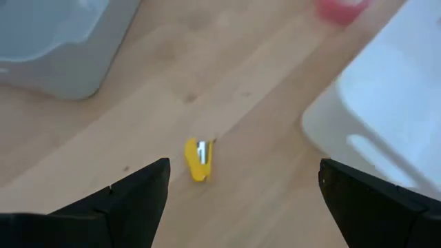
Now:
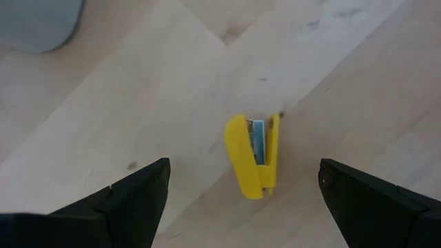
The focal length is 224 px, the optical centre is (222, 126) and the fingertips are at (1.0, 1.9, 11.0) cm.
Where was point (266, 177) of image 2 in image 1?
[206, 169]
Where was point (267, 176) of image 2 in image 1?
[206, 169]
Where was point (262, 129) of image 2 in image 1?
[204, 146]
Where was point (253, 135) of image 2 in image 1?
[199, 149]
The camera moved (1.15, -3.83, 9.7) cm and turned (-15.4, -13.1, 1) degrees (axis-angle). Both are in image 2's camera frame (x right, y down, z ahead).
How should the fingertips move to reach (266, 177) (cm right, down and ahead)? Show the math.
Same point in image 1: (206, 169)
Lens distortion: small
Corrected for the turn = (206, 169) rotated by (15.4, 13.1, -1) degrees = (258, 108)
Shift in y = 108 - 177 = -69 px
Pixels from centre = 108 - 126 = -18 px
Depth = (focal length * move down - pixels from centre * move ahead) / shift = (224 * (-3.83) - (-18) * 9.7) / (-69) = (-857.92 - (-174.6)) / (-69) = -683.32 / (-69) = 9.9 cm
Right of the camera = (x - centre x) * depth / focal length = (266 - 222) * 9.9 / 224 = 1.9 cm
Down from the camera = (y - centre y) * depth / focal length = (177 - 126) * 9.9 / 224 = 2.3 cm
From the fingertips = (right, down, depth) - fingertips = (1.9, 2.3, 9.9) - (1.0, 1.9, 11.0) = (0.9, 0.4, -1.1) cm
Between the fingers? yes
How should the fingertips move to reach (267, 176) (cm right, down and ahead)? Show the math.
Same point in image 1: (206, 169)
Lens distortion: small
Corrected for the turn = (206, 169) rotated by (15.4, 13.1, -1) degrees = (258, 108)
Shift in y = 108 - 176 = -68 px
Pixels from centre = 108 - 126 = -18 px
Depth = (focal length * move down - pixels from centre * move ahead) / shift = (224 * (-3.83) - (-18) * 9.7) / (-68) = (-857.92 - (-174.6)) / (-68) = -683.32 / (-68) = 10.0 cm
Right of the camera = (x - centre x) * depth / focal length = (267 - 222) * 10.0 / 224 = 2.0 cm
Down from the camera = (y - centre y) * depth / focal length = (176 - 126) * 10.0 / 224 = 2.2 cm
From the fingertips = (right, down, depth) - fingertips = (2.0, 2.2, 10.0) - (1.0, 1.9, 11.0) = (1.0, 0.3, -1.0) cm
Between the fingers? yes
